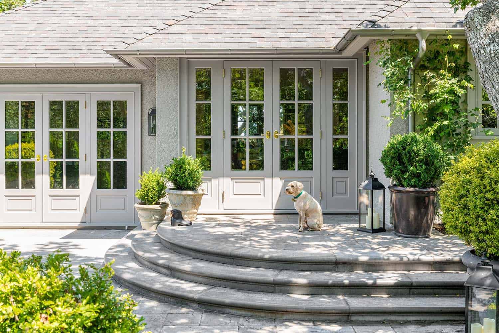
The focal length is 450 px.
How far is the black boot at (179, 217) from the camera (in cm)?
664.5
